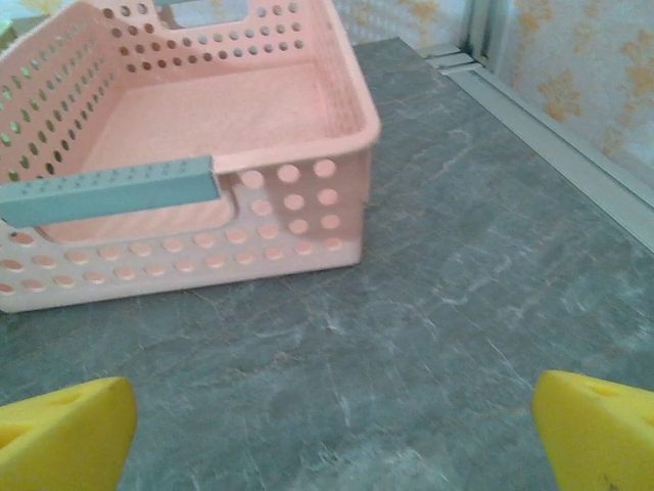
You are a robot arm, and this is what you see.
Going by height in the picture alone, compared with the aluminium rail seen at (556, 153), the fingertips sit lower.
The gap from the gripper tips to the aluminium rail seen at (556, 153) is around 282 millimetres.
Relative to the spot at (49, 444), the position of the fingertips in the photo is higher.
